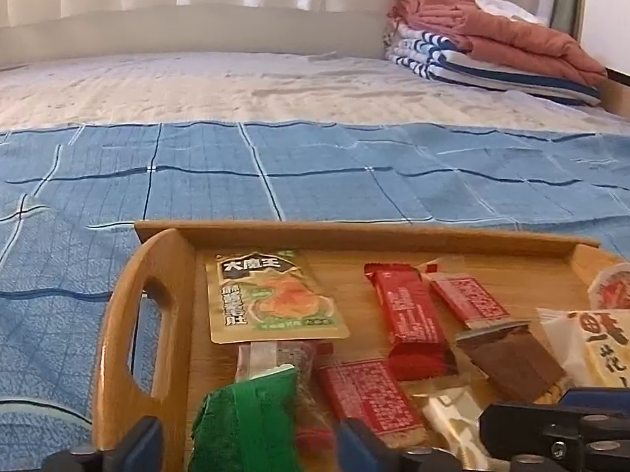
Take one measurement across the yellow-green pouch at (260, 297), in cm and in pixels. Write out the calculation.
True span ≈ 6.5 cm
Opposite edges: (207, 299), (325, 295)
Apparent span = √((325 − 207)² + (299 − 295)²) = 118 px
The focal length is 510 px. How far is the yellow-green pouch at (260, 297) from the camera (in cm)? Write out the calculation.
Distance = focal length × true span / apparent span = 510 × 6.5 / 118 = 28.1 cm
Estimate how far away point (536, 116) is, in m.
0.908
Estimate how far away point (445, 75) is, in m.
1.123
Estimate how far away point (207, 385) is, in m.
0.239
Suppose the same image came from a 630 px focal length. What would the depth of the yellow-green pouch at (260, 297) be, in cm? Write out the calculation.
Distance = focal length × true span / apparent span = 630 × 6.5 / 118 = 34.7 cm
